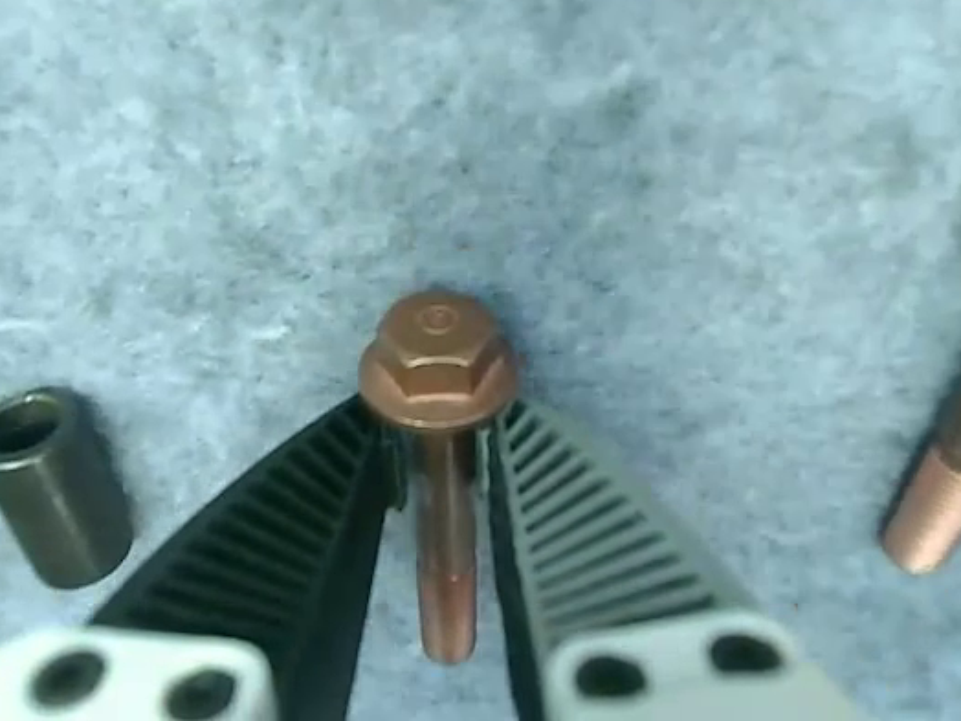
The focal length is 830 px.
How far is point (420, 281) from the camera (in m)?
0.114
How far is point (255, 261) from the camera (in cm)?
11.5
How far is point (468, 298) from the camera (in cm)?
11.2
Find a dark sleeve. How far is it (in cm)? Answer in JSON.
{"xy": [48, 481], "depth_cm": 12.9}
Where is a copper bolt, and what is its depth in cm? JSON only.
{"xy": [441, 389], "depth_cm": 10.1}
